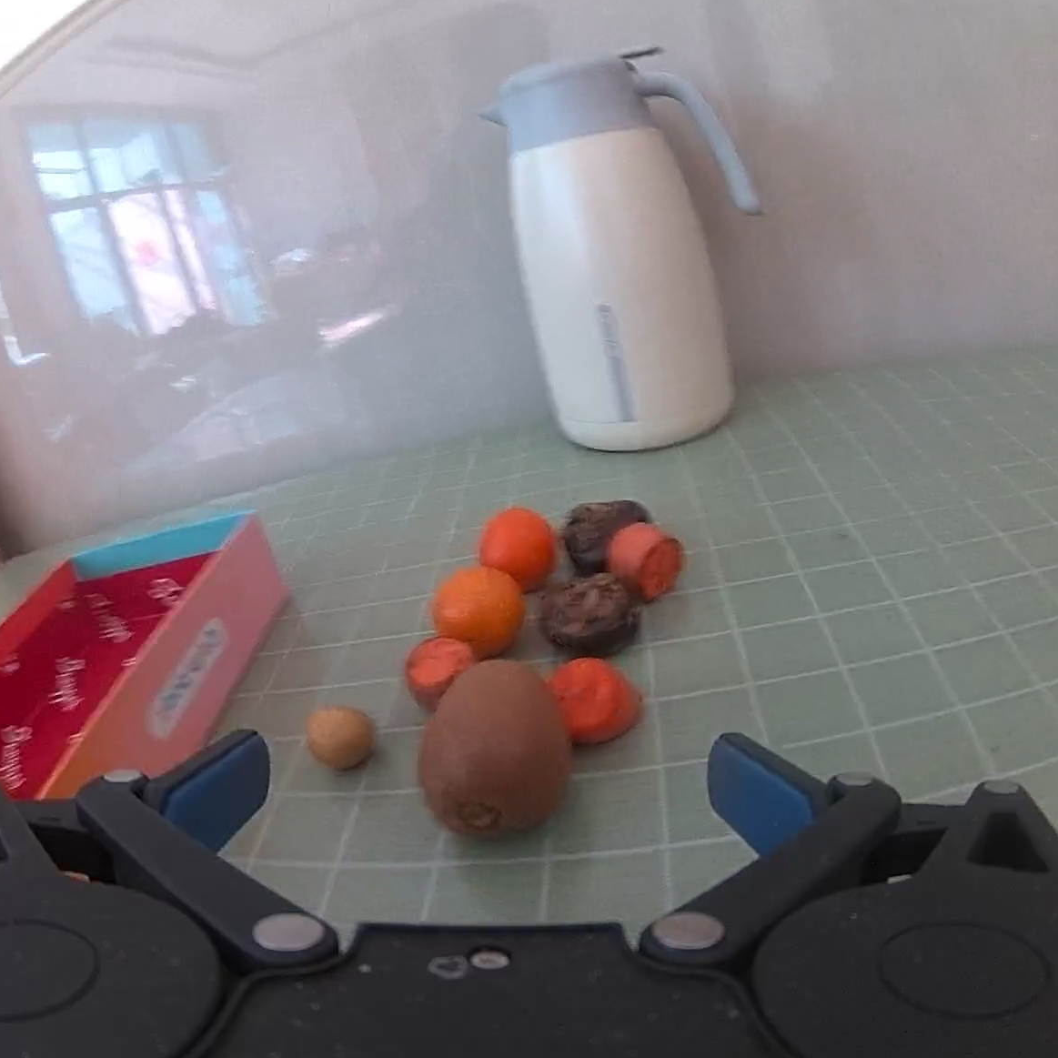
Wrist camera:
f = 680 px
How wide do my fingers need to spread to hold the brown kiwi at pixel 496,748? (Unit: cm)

About 4.6 cm

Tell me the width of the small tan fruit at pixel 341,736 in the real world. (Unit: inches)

About 1.1 in

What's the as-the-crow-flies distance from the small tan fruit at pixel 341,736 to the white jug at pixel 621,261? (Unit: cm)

About 31.5 cm

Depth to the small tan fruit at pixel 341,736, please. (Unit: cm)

About 24.4 cm

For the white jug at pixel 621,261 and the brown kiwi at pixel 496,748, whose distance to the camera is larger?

The white jug

